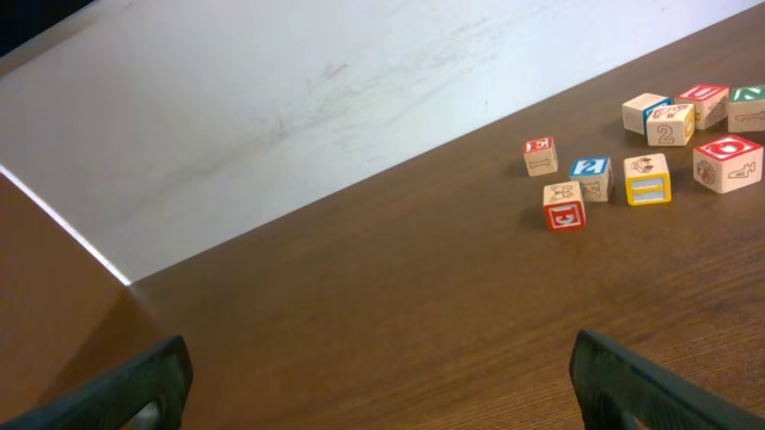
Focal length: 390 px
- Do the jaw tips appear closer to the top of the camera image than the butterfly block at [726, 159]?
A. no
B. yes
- A
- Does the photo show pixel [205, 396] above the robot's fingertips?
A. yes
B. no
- B
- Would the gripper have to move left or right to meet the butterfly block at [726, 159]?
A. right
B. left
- A
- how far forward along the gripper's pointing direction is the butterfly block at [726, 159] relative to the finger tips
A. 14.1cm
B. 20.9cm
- B
